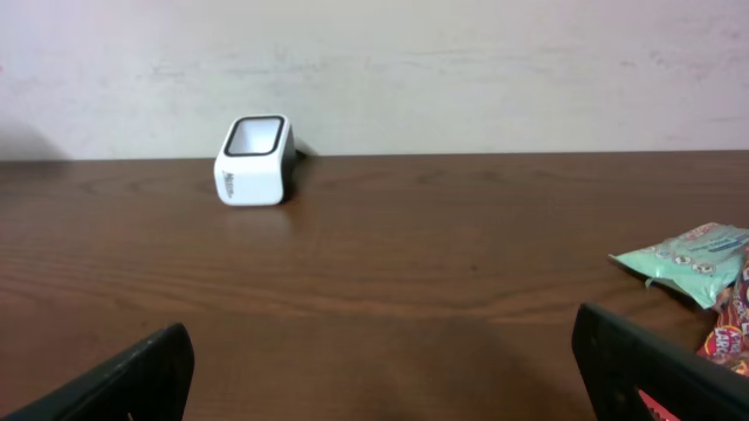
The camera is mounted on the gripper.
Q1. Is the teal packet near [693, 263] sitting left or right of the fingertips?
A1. Right.

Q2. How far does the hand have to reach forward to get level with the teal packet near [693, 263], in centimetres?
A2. 19.6 centimetres.

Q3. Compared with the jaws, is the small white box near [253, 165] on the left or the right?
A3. Left.

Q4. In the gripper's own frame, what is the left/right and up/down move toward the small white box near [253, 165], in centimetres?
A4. Left: 15.0 centimetres, down: 7.7 centimetres.

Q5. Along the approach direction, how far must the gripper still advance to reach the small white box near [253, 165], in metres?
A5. 0.383 metres.

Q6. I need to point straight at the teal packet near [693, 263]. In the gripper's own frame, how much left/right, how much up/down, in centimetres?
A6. Right: 26.7 centimetres, down: 10.0 centimetres.

